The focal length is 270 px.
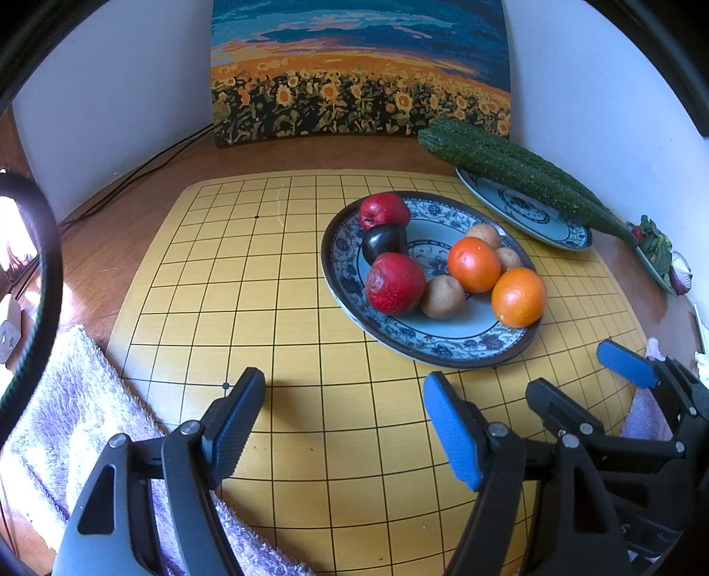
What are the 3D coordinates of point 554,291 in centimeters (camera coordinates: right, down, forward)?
(16.8, -0.8, 16.8)

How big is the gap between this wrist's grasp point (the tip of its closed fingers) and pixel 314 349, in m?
0.018

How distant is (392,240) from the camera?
5.73 inches

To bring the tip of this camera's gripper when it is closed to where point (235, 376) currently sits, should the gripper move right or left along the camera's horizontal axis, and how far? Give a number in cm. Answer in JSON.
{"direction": "left", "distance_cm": 5.3}

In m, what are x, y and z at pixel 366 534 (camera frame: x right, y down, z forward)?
(0.010, 0.097, 0.082)

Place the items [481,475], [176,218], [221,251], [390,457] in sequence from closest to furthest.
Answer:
[481,475]
[390,457]
[221,251]
[176,218]

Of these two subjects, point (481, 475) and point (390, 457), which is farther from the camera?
point (390, 457)

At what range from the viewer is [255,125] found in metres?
0.305

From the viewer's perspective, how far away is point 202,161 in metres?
0.286

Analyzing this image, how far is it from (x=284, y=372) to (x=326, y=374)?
0.067ft

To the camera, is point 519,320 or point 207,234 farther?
point 207,234

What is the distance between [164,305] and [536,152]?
25.43 inches

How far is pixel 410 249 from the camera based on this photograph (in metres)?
0.177

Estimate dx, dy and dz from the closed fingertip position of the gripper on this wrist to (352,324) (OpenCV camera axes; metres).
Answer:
(0.005, -0.022, 0.014)

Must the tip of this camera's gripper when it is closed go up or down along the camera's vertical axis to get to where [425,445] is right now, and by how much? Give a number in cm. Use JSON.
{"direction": "down", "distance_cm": 3.0}

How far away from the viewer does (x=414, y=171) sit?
0.875 feet

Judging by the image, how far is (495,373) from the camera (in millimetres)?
129

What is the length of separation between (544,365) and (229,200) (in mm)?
275

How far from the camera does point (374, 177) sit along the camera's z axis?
0.808 feet

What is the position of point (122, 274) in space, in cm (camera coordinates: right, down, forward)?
(-17.8, -2.2, 16.5)

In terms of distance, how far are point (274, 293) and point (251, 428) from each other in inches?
3.29

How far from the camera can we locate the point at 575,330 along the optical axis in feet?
0.480

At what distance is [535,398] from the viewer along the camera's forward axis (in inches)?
4.26

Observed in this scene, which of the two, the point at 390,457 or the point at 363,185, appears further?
the point at 363,185

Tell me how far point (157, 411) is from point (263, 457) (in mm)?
61

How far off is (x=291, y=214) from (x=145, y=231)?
0.143 m

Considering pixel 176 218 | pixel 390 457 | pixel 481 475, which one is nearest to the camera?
pixel 481 475
